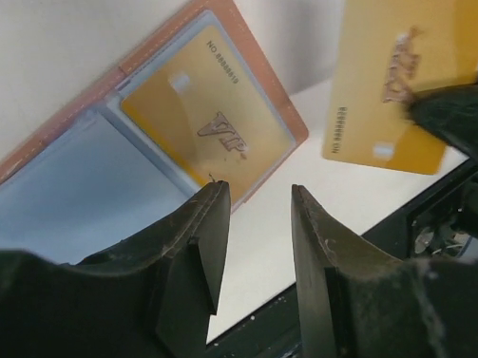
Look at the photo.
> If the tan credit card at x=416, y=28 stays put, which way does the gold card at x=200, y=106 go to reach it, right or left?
right
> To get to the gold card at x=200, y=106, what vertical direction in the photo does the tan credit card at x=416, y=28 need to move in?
down
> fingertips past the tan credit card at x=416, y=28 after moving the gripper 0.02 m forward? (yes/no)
no
